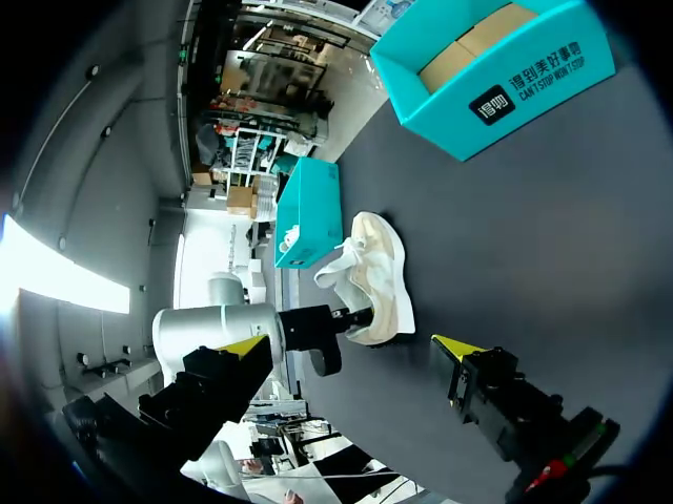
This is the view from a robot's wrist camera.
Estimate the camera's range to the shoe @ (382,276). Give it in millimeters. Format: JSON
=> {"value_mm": 401}
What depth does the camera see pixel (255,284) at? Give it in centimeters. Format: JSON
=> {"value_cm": 208.3}
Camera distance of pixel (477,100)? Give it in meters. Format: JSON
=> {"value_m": 0.182}
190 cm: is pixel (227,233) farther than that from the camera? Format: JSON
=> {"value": true}
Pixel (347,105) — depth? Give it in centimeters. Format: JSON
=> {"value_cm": 259.4}
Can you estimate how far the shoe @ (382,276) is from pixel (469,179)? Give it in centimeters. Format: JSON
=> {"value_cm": 23.1}
